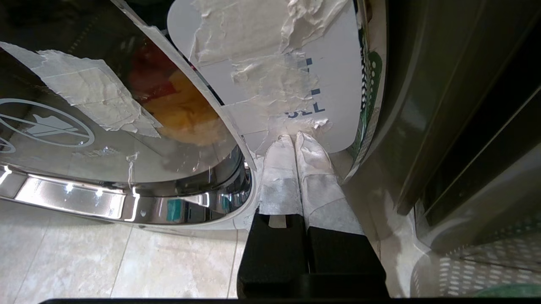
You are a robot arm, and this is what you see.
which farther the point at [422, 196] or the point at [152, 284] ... the point at [152, 284]
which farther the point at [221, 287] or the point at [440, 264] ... the point at [221, 287]
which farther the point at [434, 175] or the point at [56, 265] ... the point at [56, 265]
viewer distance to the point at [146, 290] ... 720 mm
